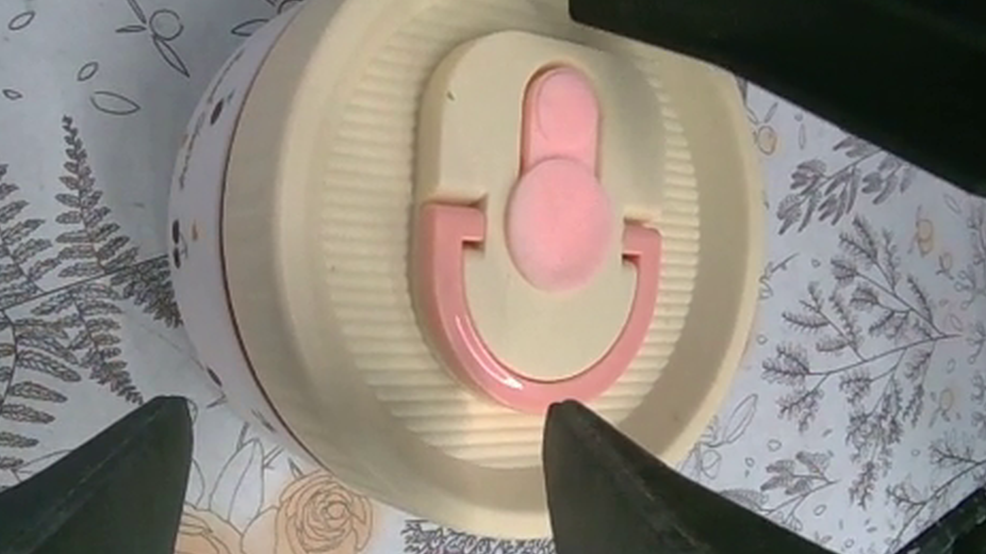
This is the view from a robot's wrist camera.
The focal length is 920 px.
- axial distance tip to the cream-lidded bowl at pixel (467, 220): 3 cm.
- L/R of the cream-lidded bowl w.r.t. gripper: Right.
